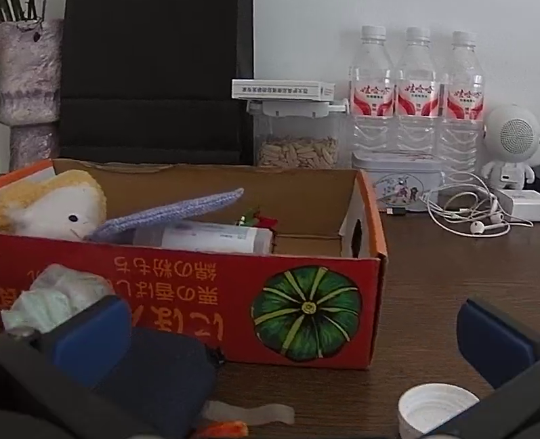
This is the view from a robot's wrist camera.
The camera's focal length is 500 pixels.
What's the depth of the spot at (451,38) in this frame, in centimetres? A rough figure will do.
Somewhere near 64 cm.
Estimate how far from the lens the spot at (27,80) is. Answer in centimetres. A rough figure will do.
I'd say 63 cm.
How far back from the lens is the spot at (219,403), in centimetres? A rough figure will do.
It's about 23 cm away.
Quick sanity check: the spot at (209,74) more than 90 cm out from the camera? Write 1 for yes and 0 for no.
0
